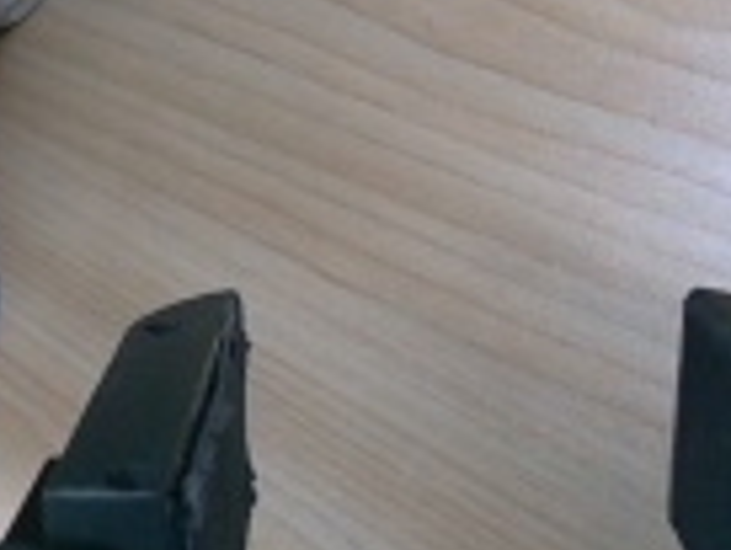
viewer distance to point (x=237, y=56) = 21 centimetres
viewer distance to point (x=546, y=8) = 20 centimetres
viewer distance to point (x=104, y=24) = 21 centimetres
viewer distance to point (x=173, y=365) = 9 centimetres
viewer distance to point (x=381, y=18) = 21 centimetres
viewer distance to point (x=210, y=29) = 21 centimetres
